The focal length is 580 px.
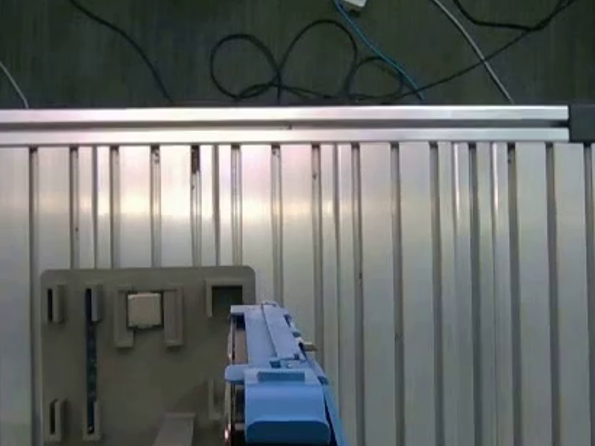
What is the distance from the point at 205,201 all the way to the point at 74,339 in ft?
0.605

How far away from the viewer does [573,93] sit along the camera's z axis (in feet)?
5.122

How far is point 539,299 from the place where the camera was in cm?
60.2

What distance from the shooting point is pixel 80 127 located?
0.560 metres

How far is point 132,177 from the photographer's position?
1.840ft

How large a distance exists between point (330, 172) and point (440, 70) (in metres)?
1.035

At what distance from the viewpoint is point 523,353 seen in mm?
595

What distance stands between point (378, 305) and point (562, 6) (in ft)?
4.326

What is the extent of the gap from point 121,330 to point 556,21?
146.2 cm

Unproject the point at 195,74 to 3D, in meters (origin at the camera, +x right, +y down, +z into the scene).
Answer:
(-0.252, -0.362, 1.424)

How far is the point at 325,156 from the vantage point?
0.590 metres

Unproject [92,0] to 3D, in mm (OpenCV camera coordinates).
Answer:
(-504, -545, 1407)

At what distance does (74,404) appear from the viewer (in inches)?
20.50

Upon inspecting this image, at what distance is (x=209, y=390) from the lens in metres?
0.535

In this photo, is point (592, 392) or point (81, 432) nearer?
point (81, 432)

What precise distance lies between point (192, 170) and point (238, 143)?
0.054 metres

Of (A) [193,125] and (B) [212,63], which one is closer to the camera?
(A) [193,125]

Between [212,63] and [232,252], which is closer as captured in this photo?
[232,252]

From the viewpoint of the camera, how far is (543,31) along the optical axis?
61.56 inches

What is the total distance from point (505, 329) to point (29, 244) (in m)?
0.482

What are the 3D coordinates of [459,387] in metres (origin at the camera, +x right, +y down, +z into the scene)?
(0.161, 0.165, 0.583)

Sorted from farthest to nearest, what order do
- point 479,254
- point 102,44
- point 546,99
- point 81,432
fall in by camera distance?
point 546,99
point 102,44
point 479,254
point 81,432

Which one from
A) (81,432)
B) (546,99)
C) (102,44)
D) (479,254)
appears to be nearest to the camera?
(81,432)
